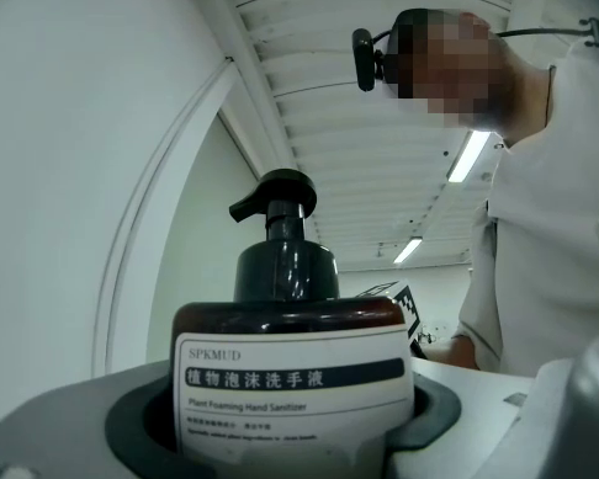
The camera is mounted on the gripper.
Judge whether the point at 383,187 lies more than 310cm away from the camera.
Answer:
No
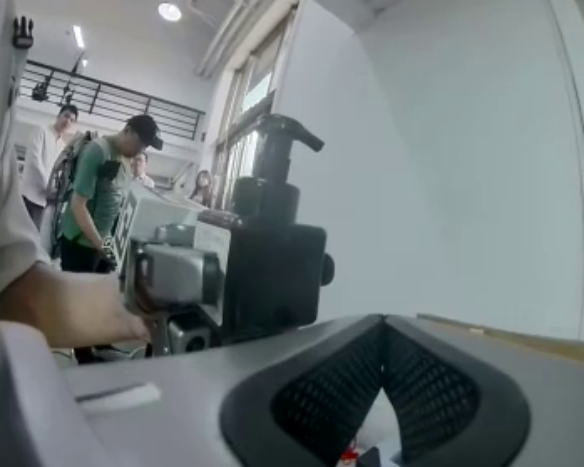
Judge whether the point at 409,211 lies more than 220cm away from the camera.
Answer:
No
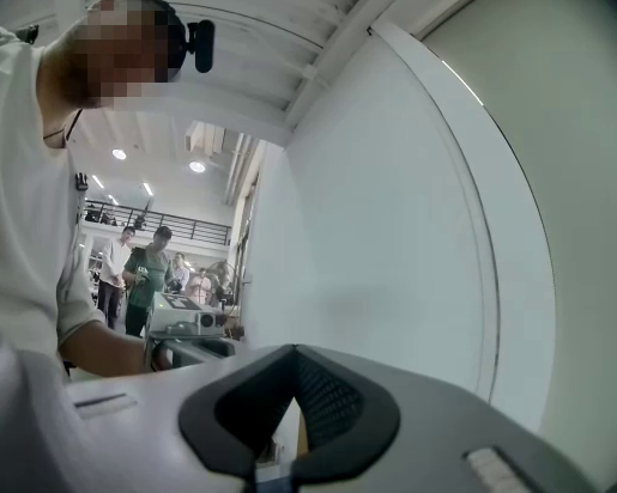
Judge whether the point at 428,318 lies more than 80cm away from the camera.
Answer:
No
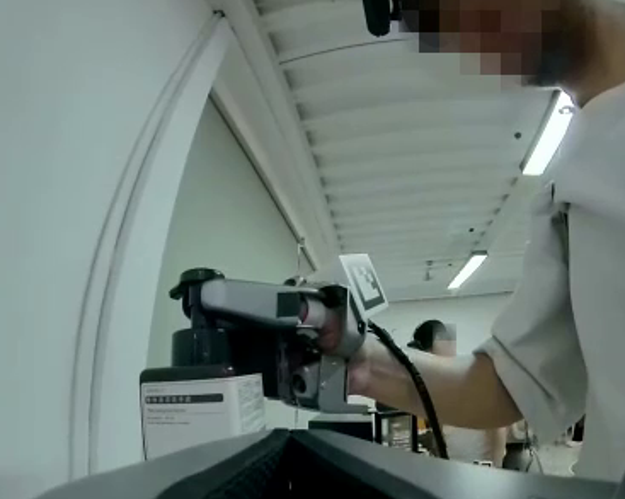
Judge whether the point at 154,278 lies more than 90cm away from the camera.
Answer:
No
